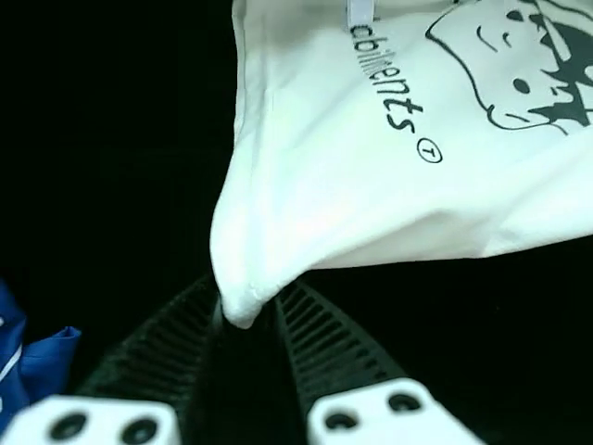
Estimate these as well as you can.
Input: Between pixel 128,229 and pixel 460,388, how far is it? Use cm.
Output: The estimated distance from pixel 128,229 to pixel 460,388 is 22.3 cm.
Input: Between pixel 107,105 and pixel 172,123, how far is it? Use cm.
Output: The estimated distance from pixel 107,105 to pixel 172,123 is 4.4 cm.
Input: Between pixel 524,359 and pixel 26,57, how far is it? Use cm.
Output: The estimated distance from pixel 524,359 to pixel 26,57 is 35.8 cm.
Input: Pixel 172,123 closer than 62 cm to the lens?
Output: Yes.
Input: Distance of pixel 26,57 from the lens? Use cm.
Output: The z-distance from the camera to pixel 26,57 is 27.0 cm.
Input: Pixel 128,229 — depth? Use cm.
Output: Along the camera's viewing axis, pixel 128,229 is 26.5 cm out.
